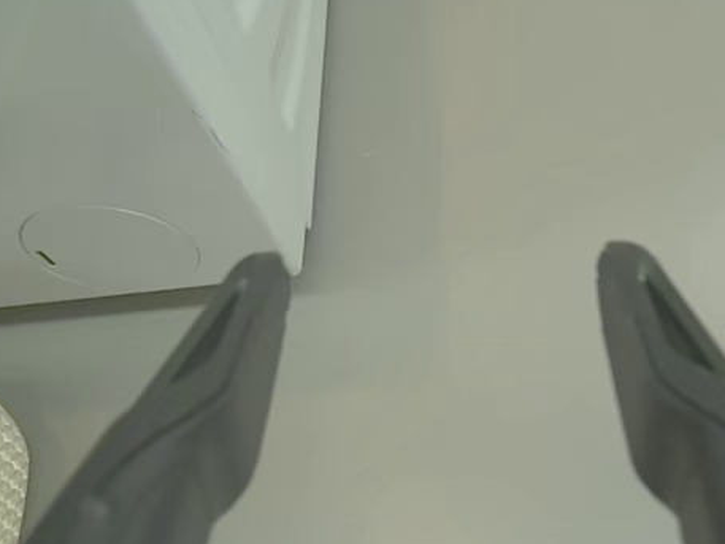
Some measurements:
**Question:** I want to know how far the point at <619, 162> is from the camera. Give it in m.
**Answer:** About 0.56m.

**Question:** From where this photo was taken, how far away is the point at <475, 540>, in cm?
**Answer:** About 46cm.

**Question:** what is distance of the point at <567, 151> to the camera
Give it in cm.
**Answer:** About 58cm.

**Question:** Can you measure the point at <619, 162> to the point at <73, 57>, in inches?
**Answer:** About 15in.

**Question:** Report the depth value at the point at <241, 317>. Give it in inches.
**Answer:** About 4in.

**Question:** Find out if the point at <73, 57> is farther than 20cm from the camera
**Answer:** Yes.

